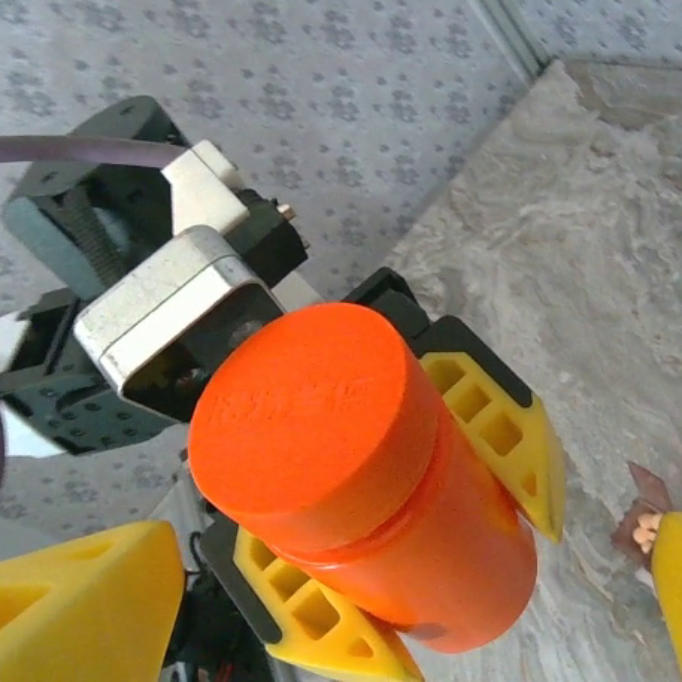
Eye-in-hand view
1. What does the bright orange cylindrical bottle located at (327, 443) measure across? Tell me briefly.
It measures about 46 millimetres.
